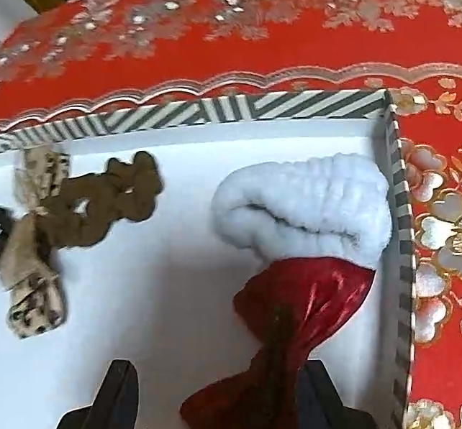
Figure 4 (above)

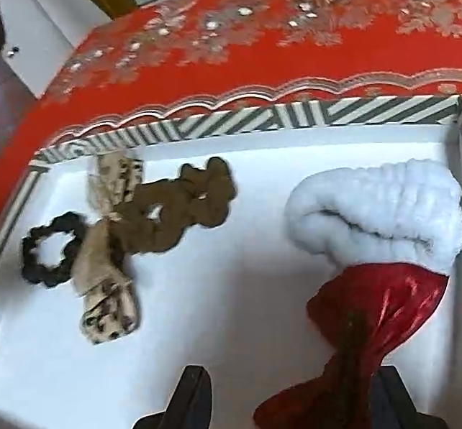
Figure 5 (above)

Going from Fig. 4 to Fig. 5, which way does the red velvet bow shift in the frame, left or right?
right
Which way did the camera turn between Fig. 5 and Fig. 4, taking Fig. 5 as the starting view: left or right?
right
